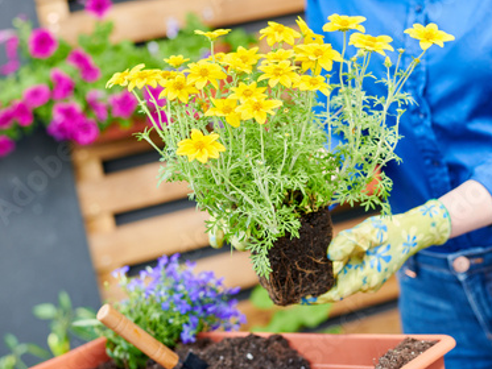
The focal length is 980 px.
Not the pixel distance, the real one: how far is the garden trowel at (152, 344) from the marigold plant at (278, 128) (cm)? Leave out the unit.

30.1

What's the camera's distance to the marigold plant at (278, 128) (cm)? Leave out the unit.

106.8

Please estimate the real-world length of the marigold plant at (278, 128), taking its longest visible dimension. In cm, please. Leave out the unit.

34.0

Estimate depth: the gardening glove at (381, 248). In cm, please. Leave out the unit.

112.3

